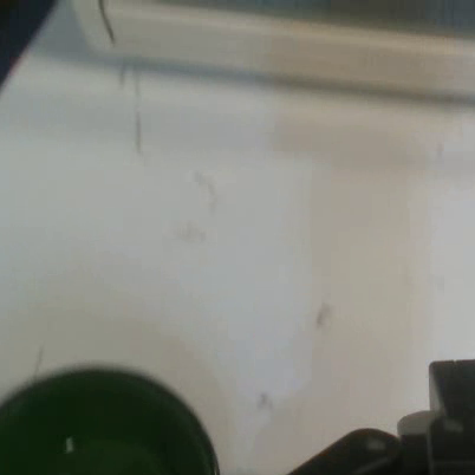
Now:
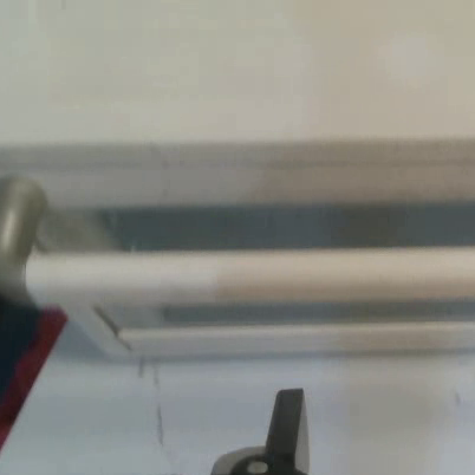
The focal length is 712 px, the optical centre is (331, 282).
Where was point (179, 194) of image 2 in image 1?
out of view
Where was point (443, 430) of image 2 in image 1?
[422, 175]
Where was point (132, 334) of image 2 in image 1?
[118, 11]
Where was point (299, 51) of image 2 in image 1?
out of view
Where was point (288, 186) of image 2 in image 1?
out of view
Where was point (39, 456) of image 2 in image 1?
[12, 147]
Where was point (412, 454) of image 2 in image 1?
[389, 193]
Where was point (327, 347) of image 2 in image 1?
[318, 75]
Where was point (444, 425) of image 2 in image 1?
[424, 171]
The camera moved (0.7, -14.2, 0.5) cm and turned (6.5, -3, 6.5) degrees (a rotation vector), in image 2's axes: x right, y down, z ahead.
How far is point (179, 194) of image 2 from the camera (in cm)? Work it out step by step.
In image 1: out of view, so can't triangulate
Depth by eye ≈ 30.6 cm
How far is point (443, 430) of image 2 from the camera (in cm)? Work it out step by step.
In image 1: (422, 175)
Lens distortion: small
Without the rotation = (422, 175) rotated by (-6.5, 3, -6.5) degrees = (451, 244)
Disparity in y = 244 − 430 = -186 px
Pixels from centre = 244 − 282 = -38 px
Depth = (focal length × move down − pixels from centre × move ahead) ÷ disparity = (712 × (-14.2) − (-38) × 0.5) ÷ (-186) = (-10110.4 − (-19)) ÷ (-186) = -10091.4 ÷ (-186) = 54.3 cm
